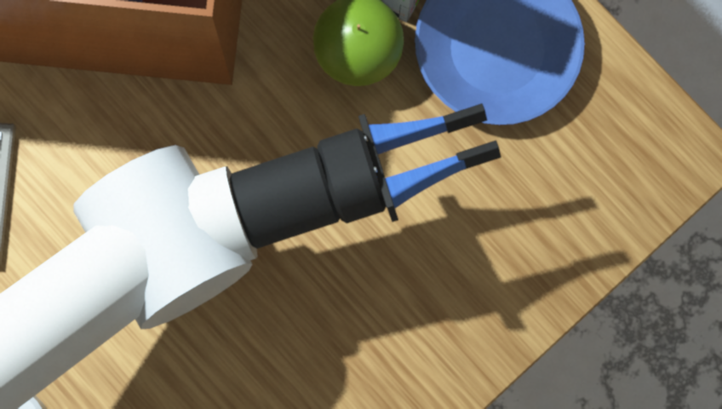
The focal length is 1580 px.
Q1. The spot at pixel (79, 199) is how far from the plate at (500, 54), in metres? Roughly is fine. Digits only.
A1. 0.4

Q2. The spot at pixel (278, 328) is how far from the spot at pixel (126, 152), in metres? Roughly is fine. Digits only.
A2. 0.2

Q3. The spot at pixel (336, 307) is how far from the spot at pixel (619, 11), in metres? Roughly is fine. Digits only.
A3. 1.1

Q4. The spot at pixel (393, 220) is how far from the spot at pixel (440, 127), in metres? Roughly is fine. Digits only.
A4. 0.1

